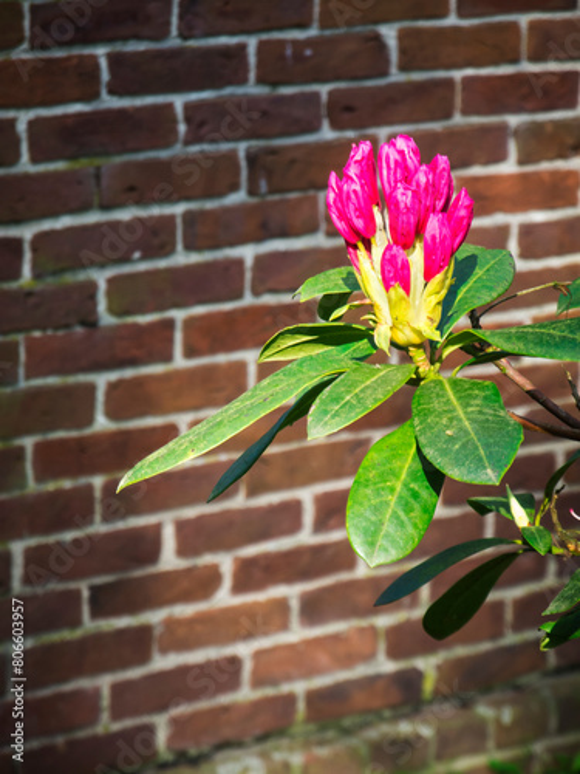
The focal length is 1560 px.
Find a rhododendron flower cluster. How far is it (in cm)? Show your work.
Location: (401, 236)
Endpoints: (388, 143), (415, 345)
Size in pixels = sqrt((415 - 388)^2 + (345 - 143)^2) = 204 px
Actual size: about 12.6 cm
Distance from the camera = focal length * actual size / size in pixels = 1560 * 12.6 / 204 = 96.4 cm
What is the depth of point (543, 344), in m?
0.94
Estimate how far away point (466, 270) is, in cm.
109.5
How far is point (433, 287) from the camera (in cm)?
97.4
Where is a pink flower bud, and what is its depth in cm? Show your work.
Location: (436, 245)
Endpoints: (429, 280), (441, 212)
Size in pixels = sqrt((441 - 429)^2 + (280 - 212)^2) = 69 px
Actual size: about 4.2 cm
Distance from the camera = focal length * actual size / size in pixels = 1560 * 4.2 / 69 = 95.0 cm
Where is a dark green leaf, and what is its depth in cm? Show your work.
Location: (392, 499)
Endpoints: (375, 565), (410, 423)
Size in pixels = sqrt((410 - 375)^2 + (565 - 423)^2) = 146 px
Actual size: about 8.7 cm
Distance from the camera = focal length * actual size / size in pixels = 1560 * 8.7 / 146 = 93.0 cm
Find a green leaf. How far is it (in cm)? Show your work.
Location: (248, 410)
Endpoints: (121, 485), (365, 342)
Size in pixels = sqrt((365 - 121)^2 + (485 - 342)^2) = 283 px
Actual size: about 17.3 cm
Distance from the camera = focal length * actual size / size in pixels = 1560 * 17.3 / 283 = 95.4 cm
